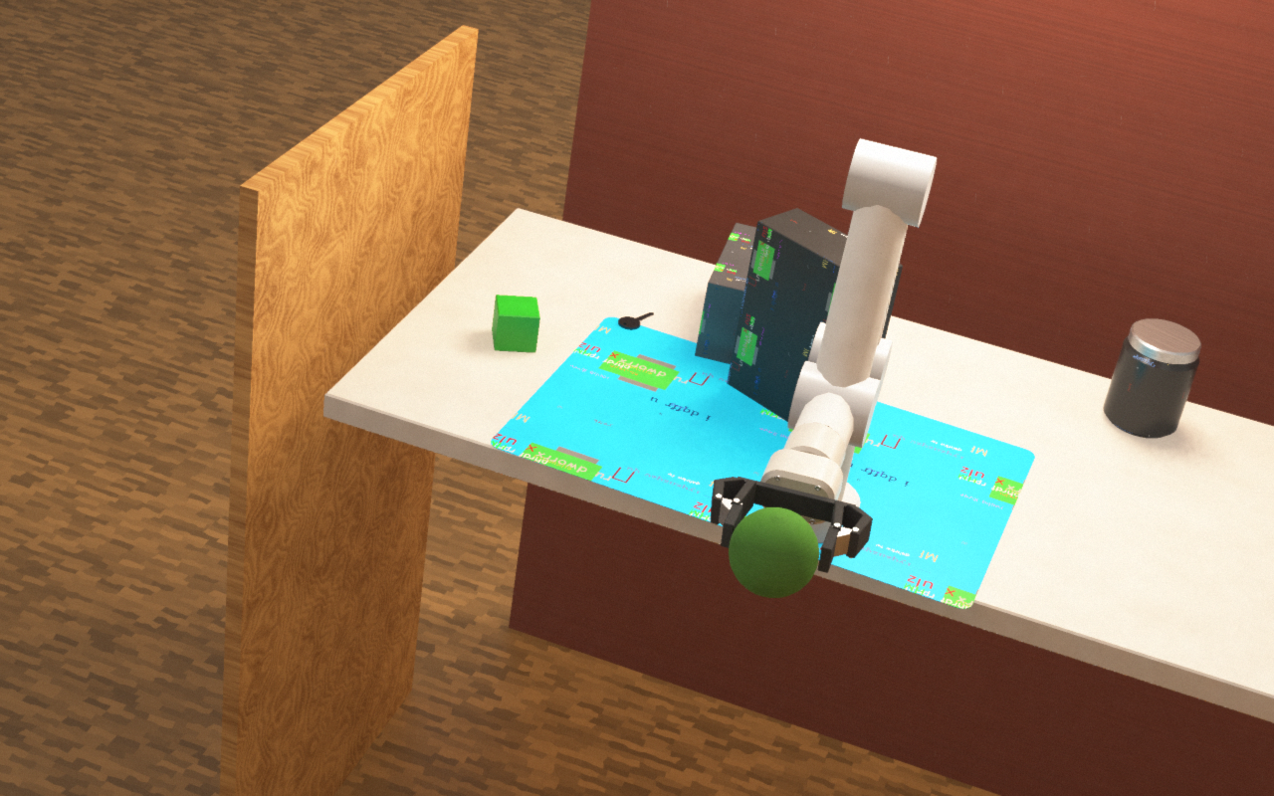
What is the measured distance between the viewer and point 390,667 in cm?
268.0

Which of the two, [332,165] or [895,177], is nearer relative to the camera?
[895,177]

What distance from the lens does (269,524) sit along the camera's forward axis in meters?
2.11

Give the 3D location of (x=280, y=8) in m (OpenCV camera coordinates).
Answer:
(-0.930, -1.016, 4.993)

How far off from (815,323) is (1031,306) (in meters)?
0.57

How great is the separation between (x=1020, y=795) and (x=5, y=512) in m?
1.63

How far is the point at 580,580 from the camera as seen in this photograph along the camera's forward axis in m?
2.87

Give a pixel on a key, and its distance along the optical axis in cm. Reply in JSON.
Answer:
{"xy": [632, 321], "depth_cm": 214.7}

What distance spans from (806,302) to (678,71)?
1.961ft

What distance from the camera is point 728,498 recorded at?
1.59 meters

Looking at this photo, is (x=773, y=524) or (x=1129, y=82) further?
(x=1129, y=82)

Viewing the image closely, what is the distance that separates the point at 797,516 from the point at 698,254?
3.533 ft

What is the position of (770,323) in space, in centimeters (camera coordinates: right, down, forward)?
(13.9, -7.7, 199.2)

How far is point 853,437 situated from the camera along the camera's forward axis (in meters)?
1.69

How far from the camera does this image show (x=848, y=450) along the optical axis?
1801mm

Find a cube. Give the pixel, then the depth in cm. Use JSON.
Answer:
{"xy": [516, 323], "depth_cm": 204.3}

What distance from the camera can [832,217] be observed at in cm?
245.9

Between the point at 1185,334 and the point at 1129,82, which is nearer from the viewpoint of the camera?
the point at 1185,334

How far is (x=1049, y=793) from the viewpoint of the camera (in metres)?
2.76
